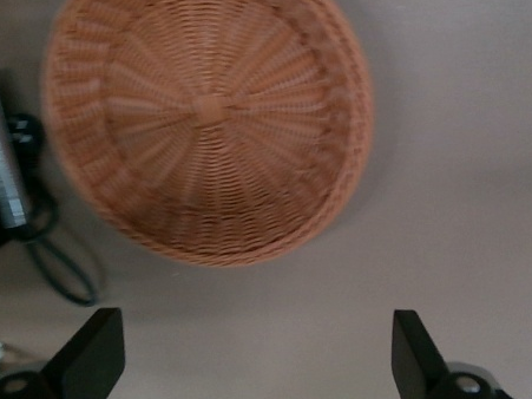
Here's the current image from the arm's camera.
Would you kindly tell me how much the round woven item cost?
Sorry, I can't tell its price from the photo.
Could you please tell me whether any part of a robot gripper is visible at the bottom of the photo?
Yes, two dark gripper fingers.
Tell me the sideways distance I'd have to cover to line up with the basket at (x=208, y=97). Reply in plain English.
That's 70 mm left.
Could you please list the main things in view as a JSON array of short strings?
["round wicker basket", "black cable or cord loop", "dark and silver object at the left edge", "two black gripper fingers", "plain light grey surface"]
